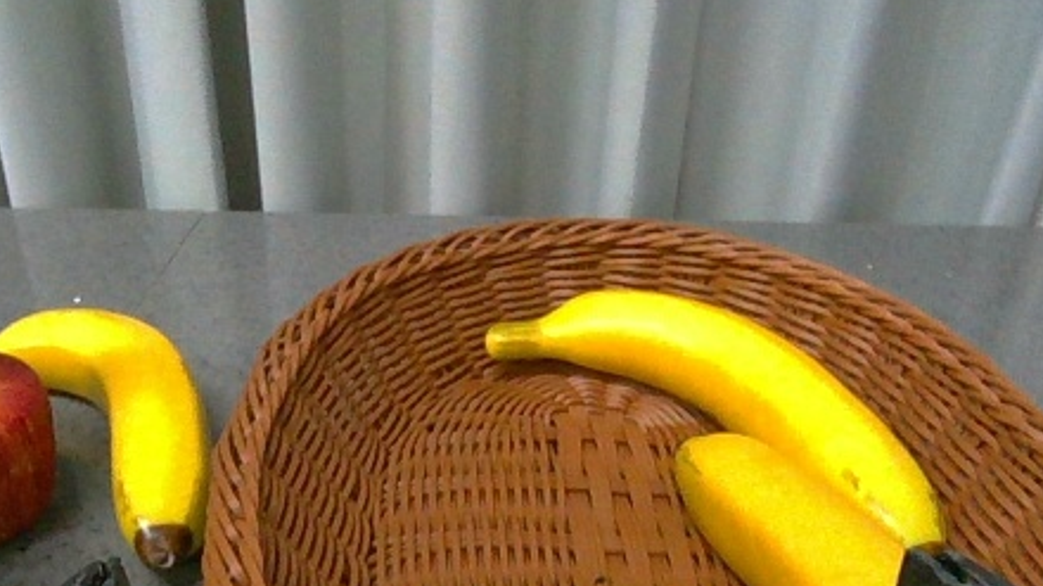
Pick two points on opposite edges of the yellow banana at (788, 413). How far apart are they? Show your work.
Real size ≈ 15.9 cm
Opposite edges: (556, 308), (923, 475)
Size in pixels = √((923 - 556)² + (475 - 308)²) = 403 px
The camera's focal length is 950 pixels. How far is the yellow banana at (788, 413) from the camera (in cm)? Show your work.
Distance = focal length × real size / size in pixels = 950 × 15.9 / 403 = 37.5 cm
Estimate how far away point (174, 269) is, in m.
0.555
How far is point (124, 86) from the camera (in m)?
0.647
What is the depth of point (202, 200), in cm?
64.7
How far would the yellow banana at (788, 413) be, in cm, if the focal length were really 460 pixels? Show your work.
Distance = focal length × real size / size in pixels = 460 × 15.9 / 403 = 18.1 cm
